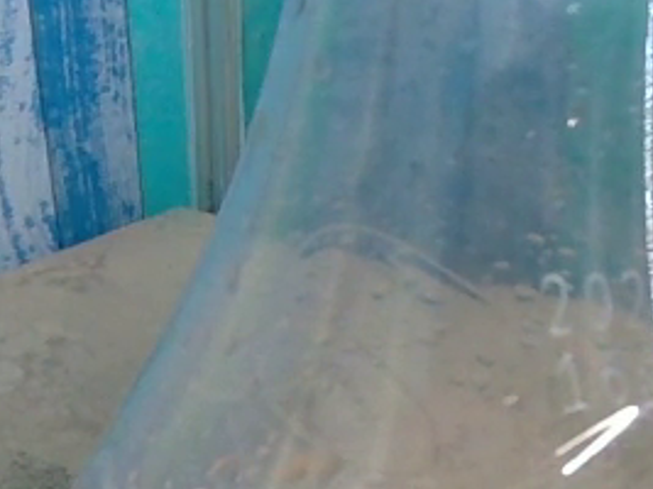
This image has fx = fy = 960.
### What distance is the surface at (50, 477) from the camera at?
16.9 in

### From where this photo was taken, how far away is the surface at (96, 424)?
18.7 in

### So how much further back is the surface at (204, 240) than the surface at (15, 341), then?
7.5 in

### camera to the surface at (47, 397) distance pls
19.9 in

### What's the camera's distance to the surface at (33, 277)?
26.7 in

### Q: distance between the surface at (47, 397) and the surface at (13, 145)?
10.2 in

### Can you tell how far the surface at (13, 145) is from the camera?
27.7 in

